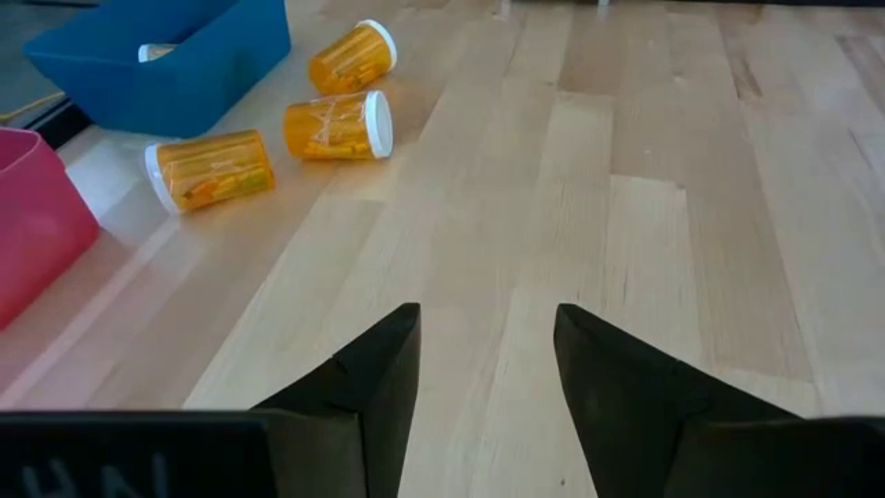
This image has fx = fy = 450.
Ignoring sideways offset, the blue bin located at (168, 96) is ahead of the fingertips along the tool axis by 25.8 centimeters.
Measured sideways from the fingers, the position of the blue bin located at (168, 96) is 22.1 centimeters left.
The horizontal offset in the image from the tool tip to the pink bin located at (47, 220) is 24.6 centimeters left.
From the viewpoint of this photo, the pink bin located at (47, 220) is 26.1 centimeters away.
